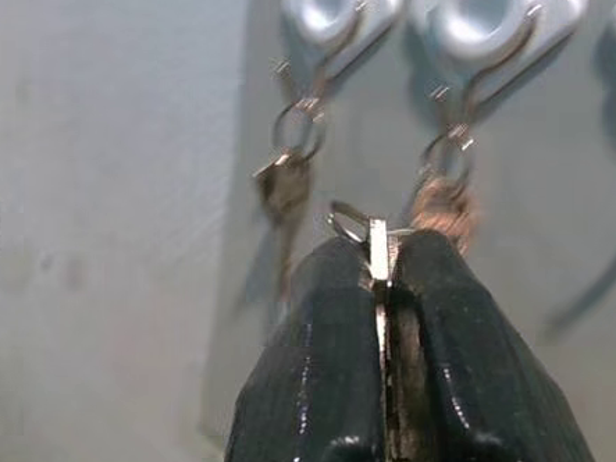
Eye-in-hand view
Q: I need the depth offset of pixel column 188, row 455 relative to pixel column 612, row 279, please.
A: 0.17 m
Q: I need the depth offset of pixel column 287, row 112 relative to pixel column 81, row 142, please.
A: -0.12 m
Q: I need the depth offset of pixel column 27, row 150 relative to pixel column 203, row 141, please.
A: 0.13 m
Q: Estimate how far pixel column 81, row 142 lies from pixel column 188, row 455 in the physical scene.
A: 0.20 m
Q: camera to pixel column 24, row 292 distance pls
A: 0.44 m
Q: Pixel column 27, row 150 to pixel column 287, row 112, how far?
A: 0.26 m
